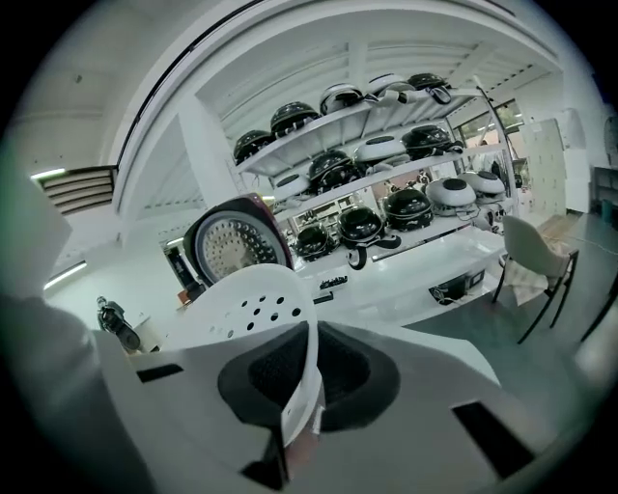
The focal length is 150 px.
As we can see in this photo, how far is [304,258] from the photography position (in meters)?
1.15

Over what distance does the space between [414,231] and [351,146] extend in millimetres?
962

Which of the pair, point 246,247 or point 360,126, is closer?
point 246,247

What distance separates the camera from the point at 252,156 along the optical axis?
81.4 cm

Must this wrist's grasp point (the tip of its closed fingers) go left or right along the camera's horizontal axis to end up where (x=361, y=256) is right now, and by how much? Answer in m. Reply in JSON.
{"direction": "right", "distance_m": 0.305}

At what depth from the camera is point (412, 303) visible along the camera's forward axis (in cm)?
128.2

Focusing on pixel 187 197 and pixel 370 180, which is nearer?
pixel 370 180

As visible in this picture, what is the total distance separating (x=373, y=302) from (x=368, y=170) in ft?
2.92

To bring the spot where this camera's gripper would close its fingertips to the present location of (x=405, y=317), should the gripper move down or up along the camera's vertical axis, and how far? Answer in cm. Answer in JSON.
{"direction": "down", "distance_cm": 57.9}

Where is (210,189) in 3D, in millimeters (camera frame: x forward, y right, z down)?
(833, -688, -414)

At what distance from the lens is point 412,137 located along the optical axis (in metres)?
0.70

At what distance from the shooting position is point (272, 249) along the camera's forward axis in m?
0.31

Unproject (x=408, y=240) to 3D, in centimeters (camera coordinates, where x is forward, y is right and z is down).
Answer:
(83.8, 61.7, -6.3)

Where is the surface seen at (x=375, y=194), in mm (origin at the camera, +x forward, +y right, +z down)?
(5315, 2470, -2223)

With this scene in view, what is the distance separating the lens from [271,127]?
29.18 inches

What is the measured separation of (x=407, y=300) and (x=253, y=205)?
5.498 feet

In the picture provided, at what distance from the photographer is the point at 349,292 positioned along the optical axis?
123.5cm

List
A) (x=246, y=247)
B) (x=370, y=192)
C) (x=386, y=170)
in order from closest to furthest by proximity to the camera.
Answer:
(x=246, y=247), (x=386, y=170), (x=370, y=192)

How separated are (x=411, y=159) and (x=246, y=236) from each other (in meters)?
1.04

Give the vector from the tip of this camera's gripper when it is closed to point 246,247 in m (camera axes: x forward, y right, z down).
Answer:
(0.205, -0.141, -0.060)

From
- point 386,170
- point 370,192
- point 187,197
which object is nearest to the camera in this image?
point 386,170

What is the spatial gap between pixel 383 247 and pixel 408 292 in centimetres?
45.1

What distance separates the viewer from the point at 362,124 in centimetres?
87.7

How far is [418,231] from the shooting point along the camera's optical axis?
0.85 m

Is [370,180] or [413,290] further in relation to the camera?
[413,290]

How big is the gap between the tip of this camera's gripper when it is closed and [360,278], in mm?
1358

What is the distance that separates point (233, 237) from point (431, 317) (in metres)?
1.51
